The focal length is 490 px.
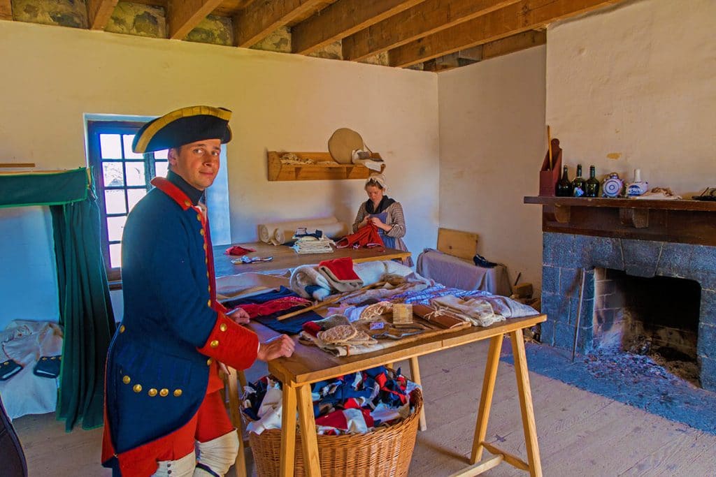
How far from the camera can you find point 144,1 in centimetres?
392

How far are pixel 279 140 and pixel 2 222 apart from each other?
90.2 inches

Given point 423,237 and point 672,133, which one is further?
point 423,237

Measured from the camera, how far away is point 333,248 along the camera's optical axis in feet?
13.3

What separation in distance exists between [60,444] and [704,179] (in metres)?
4.10

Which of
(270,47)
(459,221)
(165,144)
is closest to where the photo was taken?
(165,144)

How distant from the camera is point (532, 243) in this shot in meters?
4.77

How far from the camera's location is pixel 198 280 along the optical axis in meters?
1.50

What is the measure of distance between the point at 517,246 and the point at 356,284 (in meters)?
3.11

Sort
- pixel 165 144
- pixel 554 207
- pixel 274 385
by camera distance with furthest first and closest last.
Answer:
1. pixel 554 207
2. pixel 274 385
3. pixel 165 144

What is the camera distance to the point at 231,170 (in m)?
4.44

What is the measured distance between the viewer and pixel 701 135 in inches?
123

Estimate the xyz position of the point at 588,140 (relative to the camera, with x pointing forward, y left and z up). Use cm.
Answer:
(374, -175, 75)

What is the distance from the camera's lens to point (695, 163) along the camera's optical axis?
315 centimetres

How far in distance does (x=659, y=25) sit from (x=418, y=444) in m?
3.08

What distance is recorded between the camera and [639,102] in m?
3.42

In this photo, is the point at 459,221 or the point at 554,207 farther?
the point at 459,221

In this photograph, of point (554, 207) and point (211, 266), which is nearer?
point (211, 266)

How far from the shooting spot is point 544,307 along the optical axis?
13.2 feet

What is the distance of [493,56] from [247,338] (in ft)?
14.8

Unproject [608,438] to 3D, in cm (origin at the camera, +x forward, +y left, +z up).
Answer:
(262, -133, -107)

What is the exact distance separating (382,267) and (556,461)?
1.27 metres

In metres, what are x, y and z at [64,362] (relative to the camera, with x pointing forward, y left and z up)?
(2.84, 1.69, -0.71)
